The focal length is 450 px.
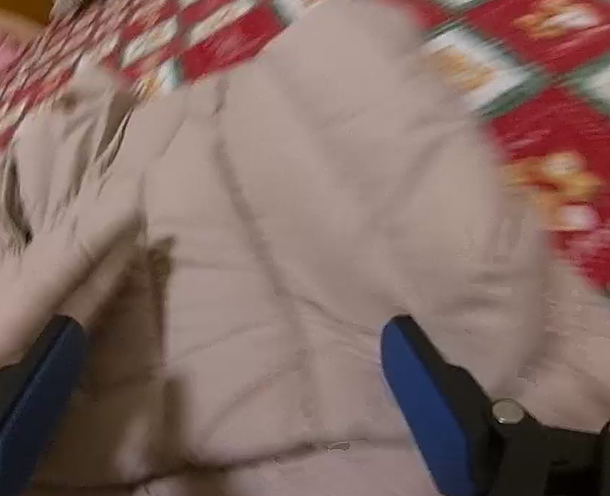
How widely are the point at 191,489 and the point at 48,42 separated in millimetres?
1237

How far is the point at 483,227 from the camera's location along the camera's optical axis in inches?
4.63

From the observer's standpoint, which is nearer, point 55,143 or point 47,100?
point 55,143

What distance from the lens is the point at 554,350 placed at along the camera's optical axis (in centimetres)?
11.0

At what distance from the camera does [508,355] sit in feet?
0.366

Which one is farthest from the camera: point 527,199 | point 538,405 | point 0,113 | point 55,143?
point 0,113

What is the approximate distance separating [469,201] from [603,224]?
5.1 centimetres

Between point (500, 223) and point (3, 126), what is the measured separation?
0.738 m

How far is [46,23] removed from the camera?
4.256ft

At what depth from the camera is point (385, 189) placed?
146mm

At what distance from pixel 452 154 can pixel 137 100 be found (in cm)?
25.3

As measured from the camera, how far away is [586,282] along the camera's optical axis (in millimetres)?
116

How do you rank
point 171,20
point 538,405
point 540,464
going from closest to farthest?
point 540,464
point 538,405
point 171,20

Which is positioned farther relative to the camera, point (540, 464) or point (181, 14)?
point (181, 14)

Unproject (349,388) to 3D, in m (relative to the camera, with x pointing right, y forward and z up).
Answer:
(0.014, 0.129, -0.042)

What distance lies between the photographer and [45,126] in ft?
0.934

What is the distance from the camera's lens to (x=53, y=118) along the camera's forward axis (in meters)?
0.286

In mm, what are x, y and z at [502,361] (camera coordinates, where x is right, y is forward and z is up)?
(54, 112, -31)

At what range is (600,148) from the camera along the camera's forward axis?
5.54 inches

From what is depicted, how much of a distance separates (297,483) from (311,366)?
3.8 centimetres

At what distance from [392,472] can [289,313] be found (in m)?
0.066

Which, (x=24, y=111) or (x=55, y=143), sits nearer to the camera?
(x=55, y=143)

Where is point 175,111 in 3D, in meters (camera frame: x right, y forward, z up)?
(-0.076, 0.250, 0.081)
